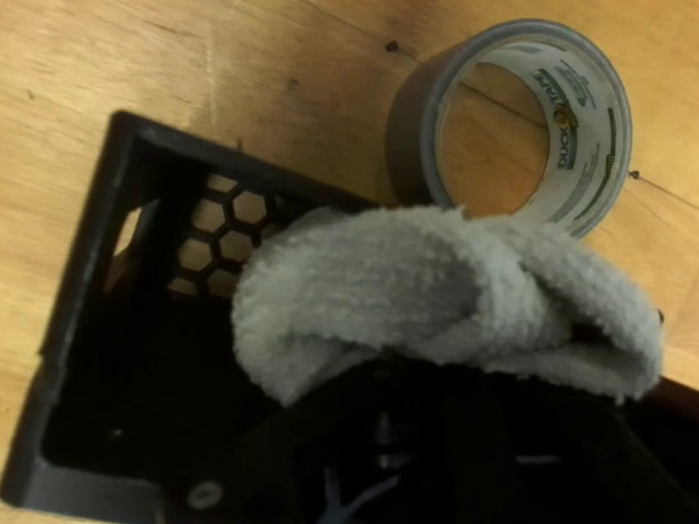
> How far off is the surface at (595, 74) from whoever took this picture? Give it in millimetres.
About 207 millimetres from the camera.
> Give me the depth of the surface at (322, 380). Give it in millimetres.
I'd estimate 123 millimetres.
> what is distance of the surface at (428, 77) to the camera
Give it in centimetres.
Approximately 20.3 centimetres.
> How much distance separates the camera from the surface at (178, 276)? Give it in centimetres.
22.4 centimetres from the camera.
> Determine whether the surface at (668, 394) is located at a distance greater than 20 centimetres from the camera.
no
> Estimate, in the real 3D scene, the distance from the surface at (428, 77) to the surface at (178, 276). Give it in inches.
approx 5.0 inches
